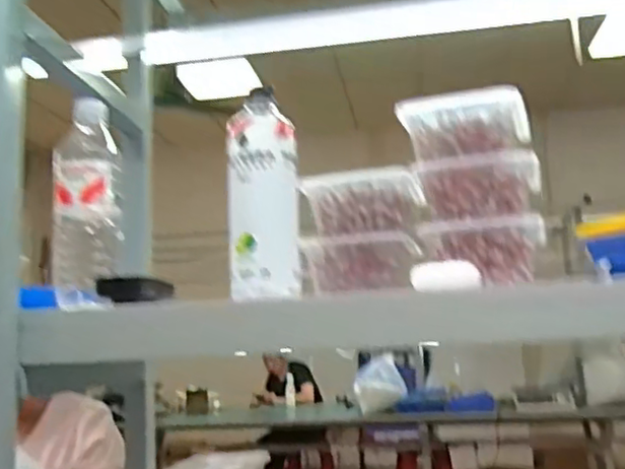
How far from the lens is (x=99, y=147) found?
0.77 meters

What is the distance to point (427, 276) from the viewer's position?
0.61m

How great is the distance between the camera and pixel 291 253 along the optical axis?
64.7 cm

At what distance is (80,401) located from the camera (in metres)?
1.62

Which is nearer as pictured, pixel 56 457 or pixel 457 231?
pixel 457 231

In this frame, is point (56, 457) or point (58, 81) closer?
point (58, 81)

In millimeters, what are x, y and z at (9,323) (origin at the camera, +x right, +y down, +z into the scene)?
(-274, 80, 613)

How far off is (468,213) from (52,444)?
1269mm

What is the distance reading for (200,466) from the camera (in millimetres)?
969

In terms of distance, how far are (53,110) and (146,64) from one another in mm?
340

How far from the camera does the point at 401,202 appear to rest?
704 mm

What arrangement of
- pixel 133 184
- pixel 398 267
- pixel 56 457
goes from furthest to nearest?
pixel 56 457 → pixel 133 184 → pixel 398 267

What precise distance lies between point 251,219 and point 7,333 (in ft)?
0.80

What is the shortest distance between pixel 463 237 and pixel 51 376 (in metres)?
0.43

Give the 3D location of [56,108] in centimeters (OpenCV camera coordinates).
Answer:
(-26.6, -13.1, 70.4)

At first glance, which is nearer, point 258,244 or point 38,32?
point 258,244

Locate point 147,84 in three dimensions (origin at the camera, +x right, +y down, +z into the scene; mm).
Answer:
(-249, -226, 1022)

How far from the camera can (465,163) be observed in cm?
67.6

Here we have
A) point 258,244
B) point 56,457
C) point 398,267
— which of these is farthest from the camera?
point 56,457

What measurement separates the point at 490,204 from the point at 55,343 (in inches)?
17.98

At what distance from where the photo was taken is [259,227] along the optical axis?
629 millimetres

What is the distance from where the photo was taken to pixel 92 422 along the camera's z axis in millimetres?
1559

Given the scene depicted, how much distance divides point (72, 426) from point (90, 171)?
1.06 metres
